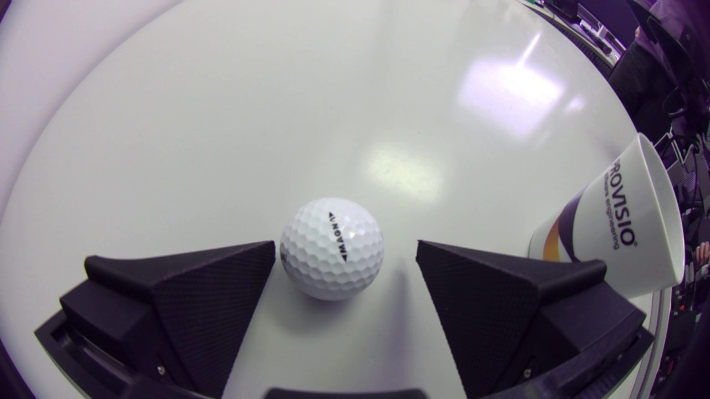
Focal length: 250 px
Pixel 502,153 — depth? 16.6 centimeters
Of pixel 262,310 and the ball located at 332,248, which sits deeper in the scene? pixel 262,310
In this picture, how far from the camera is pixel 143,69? 19.2 centimeters
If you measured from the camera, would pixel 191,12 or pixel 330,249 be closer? pixel 330,249
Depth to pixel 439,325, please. 10.8 centimeters
